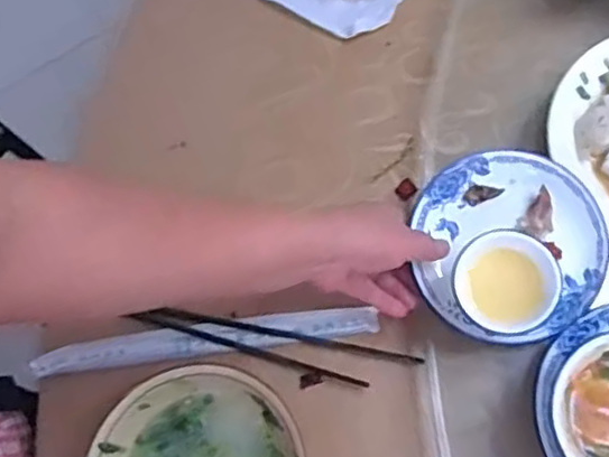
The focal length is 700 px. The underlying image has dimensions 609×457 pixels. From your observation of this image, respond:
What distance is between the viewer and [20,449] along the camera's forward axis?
1.734 ft

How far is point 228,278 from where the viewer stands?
1.448ft

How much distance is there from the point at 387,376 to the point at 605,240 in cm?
21.0

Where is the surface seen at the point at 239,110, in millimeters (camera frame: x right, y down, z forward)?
(-63, -116, 681)

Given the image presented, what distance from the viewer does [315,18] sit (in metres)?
0.697

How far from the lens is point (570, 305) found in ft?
1.742

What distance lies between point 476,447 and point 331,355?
0.461ft

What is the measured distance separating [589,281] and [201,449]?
1.078ft

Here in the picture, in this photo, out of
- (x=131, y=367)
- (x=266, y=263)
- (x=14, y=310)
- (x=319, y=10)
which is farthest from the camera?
(x=319, y=10)

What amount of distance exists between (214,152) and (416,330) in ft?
0.831

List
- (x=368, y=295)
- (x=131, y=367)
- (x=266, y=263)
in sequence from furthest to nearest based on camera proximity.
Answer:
(x=131, y=367) → (x=368, y=295) → (x=266, y=263)

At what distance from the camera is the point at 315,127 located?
67.1 centimetres

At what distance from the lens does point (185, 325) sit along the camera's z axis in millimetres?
613

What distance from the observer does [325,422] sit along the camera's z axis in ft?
1.925

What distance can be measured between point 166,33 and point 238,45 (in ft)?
0.237

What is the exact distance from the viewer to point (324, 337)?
60.0cm

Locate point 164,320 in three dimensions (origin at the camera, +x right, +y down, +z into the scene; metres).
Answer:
(-0.118, 0.078, 0.614)

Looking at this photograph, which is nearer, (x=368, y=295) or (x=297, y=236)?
(x=297, y=236)

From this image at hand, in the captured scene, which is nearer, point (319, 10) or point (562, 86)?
point (562, 86)

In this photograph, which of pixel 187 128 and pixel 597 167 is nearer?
pixel 597 167

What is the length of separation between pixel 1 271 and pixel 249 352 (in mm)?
283

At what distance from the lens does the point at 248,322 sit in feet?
2.004

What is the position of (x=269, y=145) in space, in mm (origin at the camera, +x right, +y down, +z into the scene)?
(-33, -81, 671)
